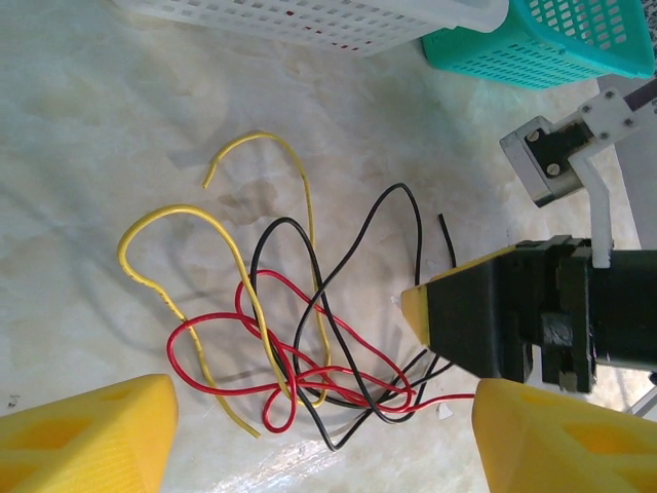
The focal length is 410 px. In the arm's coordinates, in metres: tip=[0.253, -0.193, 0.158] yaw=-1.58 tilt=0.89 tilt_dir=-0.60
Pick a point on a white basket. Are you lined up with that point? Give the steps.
White basket: pixel (363, 28)
Where the gripper would land if lowered vertically: (173, 371)
Gap right in the image ≈ 0.088 m
Gap up in the image ≈ 0.213 m
Image right, in the arm's axes = (cos(yaw), sin(yaw)) = (cos(-1.58), sin(-1.58)) = (-0.009, -1.000)
Image up, in the arm's axes = (-sin(yaw), cos(yaw)) = (1.000, -0.009)
Move = gap right × image right + gap up × image up = 0.088 × (-0.009, -1.000) + 0.213 × (1.000, -0.009) = (0.212, -0.090) m
Target = tip + move = (0.253, -0.193) + (0.212, -0.090) = (0.465, -0.283) m
Length of the move = √(0.212² + (-0.090)²) = 0.230 m
Lined up (within 0.02 m)? 0.230 ≥ 0.02, so no
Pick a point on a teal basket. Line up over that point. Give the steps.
Teal basket: pixel (550, 43)
Where the gripper would land if lowered vertically: (173, 371)
Gap right in the image ≈ 0.217 m
Gap up in the image ≈ 0.225 m
Image right, in the arm's axes = (cos(yaw), sin(yaw)) = (cos(-1.58), sin(-1.58)) = (-0.009, -1.000)
Image up, in the arm's axes = (-sin(yaw), cos(yaw)) = (1.000, -0.009)
Move = gap right × image right + gap up × image up = 0.217 × (-0.009, -1.000) + 0.225 × (1.000, -0.009) = (0.223, -0.219) m
Target = tip + move = (0.253, -0.193) + (0.223, -0.219) = (0.476, -0.412) m
Length of the move = √(0.223² + (-0.219)²) = 0.313 m
Lined up before the move (within 0.02 m)? 0.313 ≥ 0.02, so no
